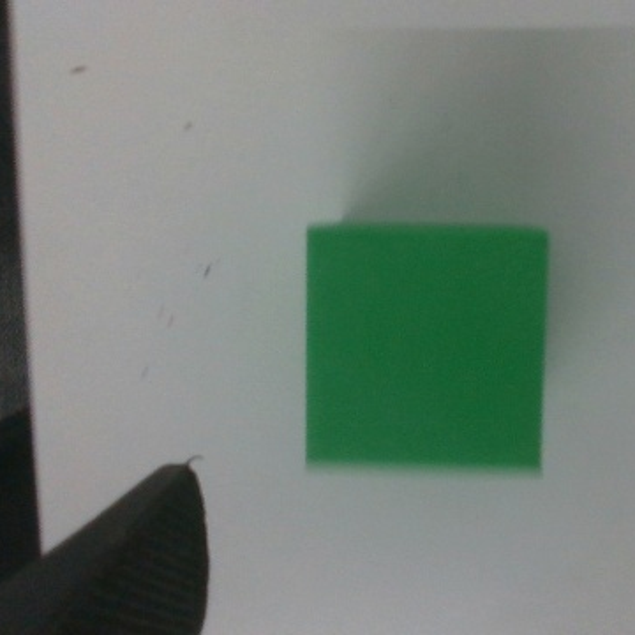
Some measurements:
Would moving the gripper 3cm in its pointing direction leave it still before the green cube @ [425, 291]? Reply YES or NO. YES
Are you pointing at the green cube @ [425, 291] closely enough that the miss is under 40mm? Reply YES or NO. YES
